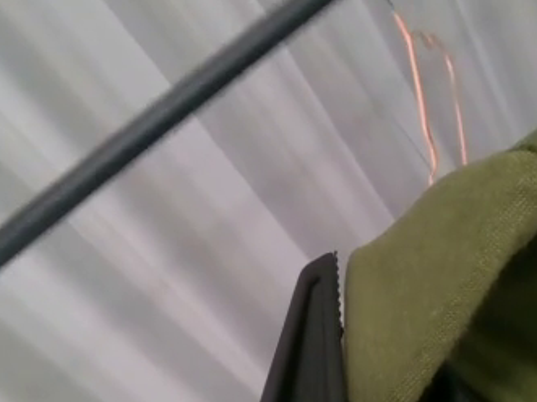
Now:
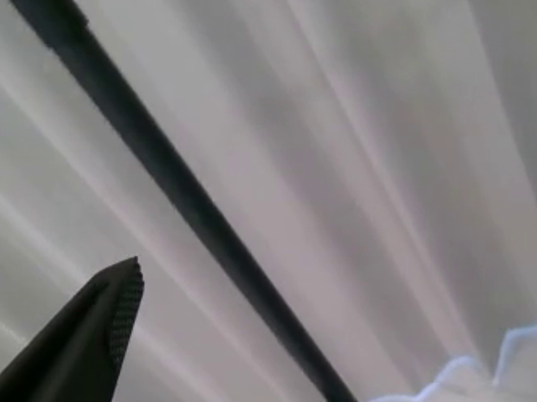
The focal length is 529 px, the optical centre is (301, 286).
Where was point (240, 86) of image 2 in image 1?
[101, 299]
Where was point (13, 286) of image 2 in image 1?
out of view
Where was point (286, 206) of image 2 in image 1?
[161, 384]
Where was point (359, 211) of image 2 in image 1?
[227, 372]
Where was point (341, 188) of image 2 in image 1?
[207, 358]
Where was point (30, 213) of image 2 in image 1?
out of view
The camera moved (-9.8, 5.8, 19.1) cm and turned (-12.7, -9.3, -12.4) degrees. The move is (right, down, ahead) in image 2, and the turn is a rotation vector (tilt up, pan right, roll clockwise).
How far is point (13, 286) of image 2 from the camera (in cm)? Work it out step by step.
Same point in image 1: out of view, so can't triangulate
Depth ≈ 105.1 cm
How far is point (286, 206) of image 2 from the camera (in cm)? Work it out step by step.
Same point in image 1: (161, 384)
Lens distortion: small
With the camera's turn undone = (161, 384) rotated by (12.7, 9.3, 12.4) degrees = (246, 243)
Parallax in x = 246 - 286 = -40 px
Pixels from centre = 246 - 301 = -55 px
Depth = (focal length × move right - pixels from centre × move ahead) / parallax = (529 × (-9.8) - (-55) × 19.1) / (-40) = (-5184.2 - (-1050.5)) / (-40) = -4133.7 / (-40) = 103.3 cm
